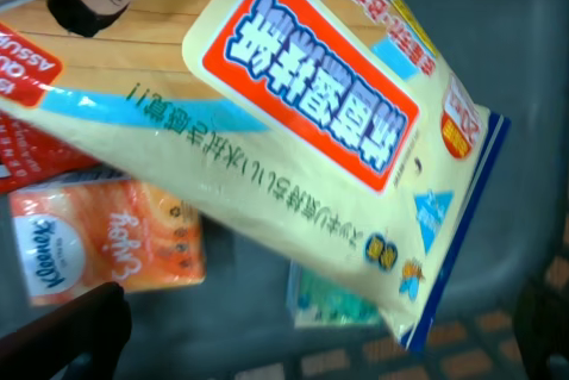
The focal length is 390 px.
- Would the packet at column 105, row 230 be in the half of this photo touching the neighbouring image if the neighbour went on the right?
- no
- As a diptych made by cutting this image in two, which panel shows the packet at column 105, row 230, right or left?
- left
